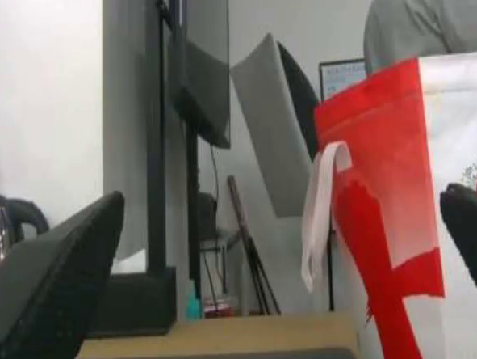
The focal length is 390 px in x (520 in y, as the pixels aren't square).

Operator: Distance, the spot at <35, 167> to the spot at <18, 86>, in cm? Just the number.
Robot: 15.7
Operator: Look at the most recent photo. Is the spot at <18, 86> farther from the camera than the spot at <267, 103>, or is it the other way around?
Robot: spot at <267, 103>
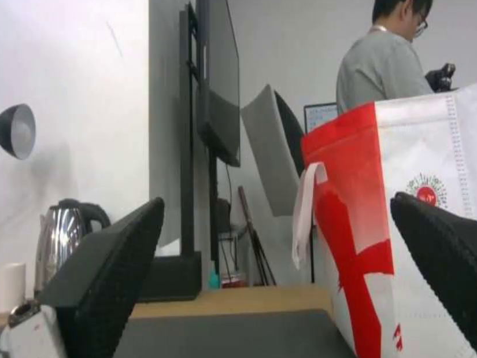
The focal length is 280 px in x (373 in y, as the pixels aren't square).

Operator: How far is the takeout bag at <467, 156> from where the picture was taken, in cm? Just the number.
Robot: 31.1
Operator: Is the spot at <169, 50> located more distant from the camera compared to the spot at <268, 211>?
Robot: No.
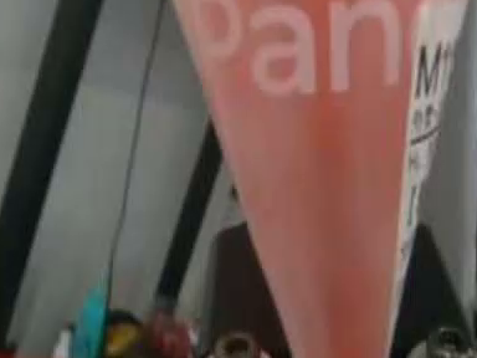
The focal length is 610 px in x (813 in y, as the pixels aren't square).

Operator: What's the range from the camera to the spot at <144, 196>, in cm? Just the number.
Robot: 121.0
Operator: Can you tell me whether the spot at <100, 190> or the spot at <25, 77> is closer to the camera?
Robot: spot at <25, 77>
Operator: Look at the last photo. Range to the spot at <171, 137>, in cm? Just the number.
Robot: 121.7
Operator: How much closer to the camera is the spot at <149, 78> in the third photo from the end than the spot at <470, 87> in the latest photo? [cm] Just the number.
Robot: 22.8
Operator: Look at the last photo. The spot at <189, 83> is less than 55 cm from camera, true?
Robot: No.
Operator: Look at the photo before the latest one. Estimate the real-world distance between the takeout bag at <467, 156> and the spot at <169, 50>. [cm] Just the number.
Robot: 106.9
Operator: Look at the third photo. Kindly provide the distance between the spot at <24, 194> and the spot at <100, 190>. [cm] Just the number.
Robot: 24.0
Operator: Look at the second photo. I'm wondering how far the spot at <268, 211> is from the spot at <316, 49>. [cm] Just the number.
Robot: 139.1
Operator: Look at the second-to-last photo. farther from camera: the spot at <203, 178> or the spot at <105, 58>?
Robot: spot at <203, 178>
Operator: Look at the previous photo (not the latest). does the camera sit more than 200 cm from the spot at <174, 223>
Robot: No.
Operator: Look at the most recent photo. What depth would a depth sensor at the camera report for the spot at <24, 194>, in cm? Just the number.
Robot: 85.6
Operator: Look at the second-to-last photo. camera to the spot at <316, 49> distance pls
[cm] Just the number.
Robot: 293.8
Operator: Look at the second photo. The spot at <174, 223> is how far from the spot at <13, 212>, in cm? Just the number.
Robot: 54.5
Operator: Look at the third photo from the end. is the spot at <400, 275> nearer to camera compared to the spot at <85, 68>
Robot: Yes.
